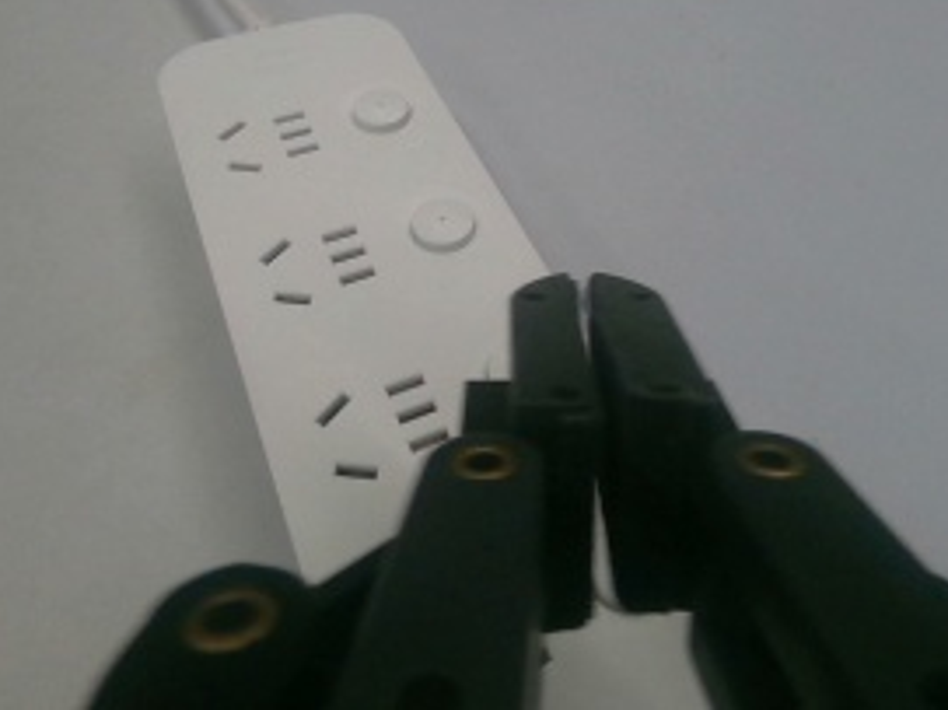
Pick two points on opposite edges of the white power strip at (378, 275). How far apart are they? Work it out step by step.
Actual size ≈ 6.6 cm
Edges: (230, 320), (521, 233)
Size in pixels = √((521 - 230)² + (320 - 233)²) = 304 px
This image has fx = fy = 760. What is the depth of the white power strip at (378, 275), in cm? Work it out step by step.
Distance = focal length · actual size / size in pixels = 760 · 6.6 / 304 = 16.5 cm
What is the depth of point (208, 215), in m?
0.17
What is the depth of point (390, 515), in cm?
13.4
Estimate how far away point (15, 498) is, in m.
0.16
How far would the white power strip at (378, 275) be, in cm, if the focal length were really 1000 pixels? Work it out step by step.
Distance = focal length · actual size / size in pixels = 1000 · 6.6 / 304 = 21.7 cm
